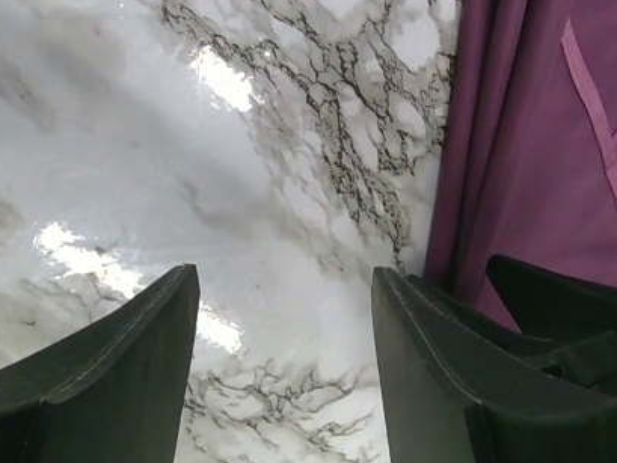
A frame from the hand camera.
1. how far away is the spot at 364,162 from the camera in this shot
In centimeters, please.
24.5
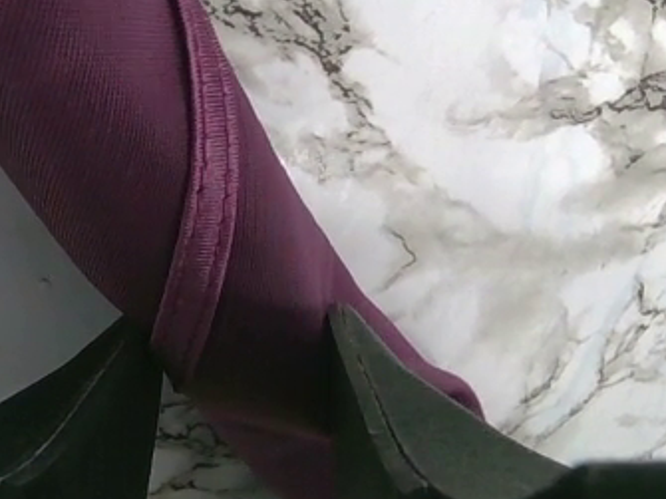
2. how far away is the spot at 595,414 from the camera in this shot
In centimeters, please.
30.6
